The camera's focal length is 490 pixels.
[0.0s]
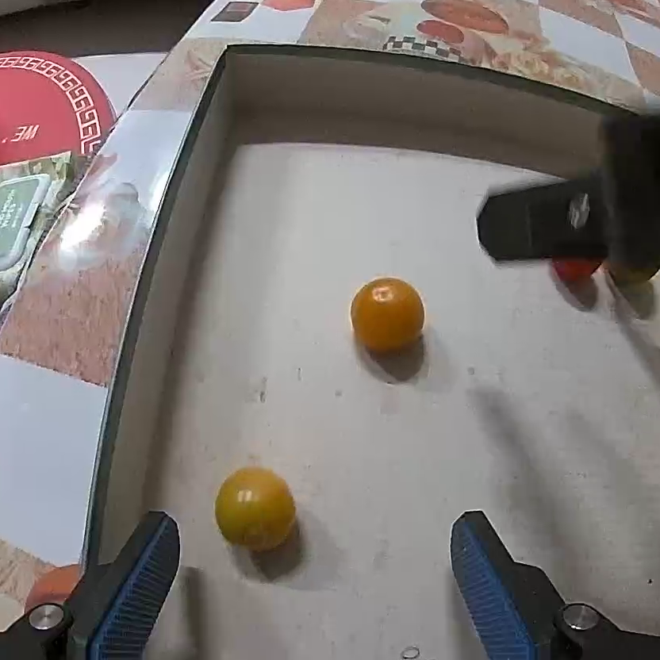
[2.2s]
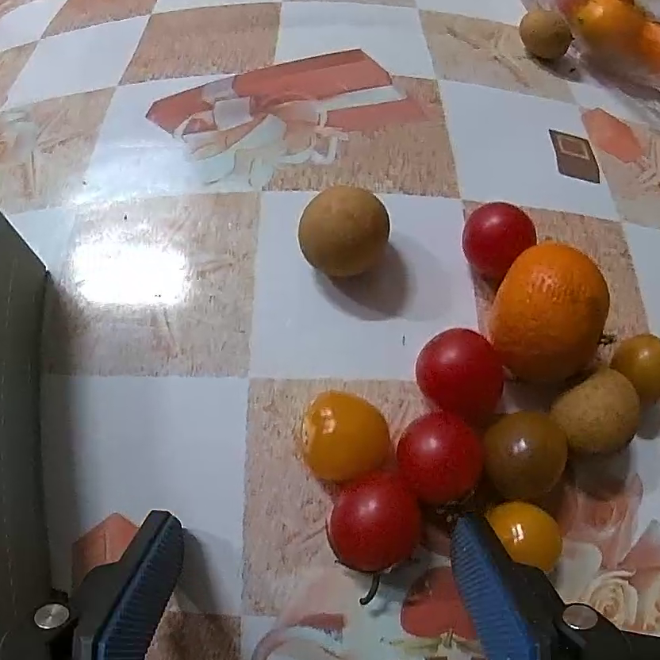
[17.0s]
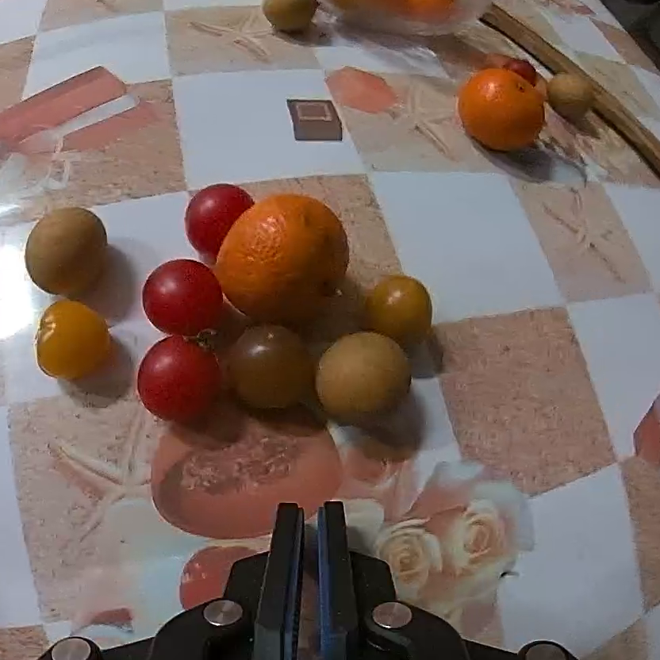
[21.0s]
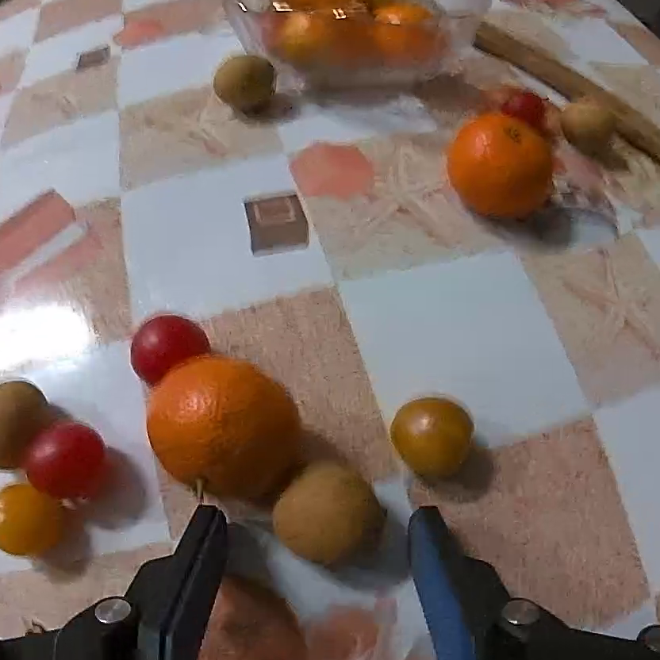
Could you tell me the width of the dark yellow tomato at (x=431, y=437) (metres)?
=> 0.022 meters.
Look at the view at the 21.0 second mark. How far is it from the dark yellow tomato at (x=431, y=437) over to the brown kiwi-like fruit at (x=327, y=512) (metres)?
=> 0.032 meters.
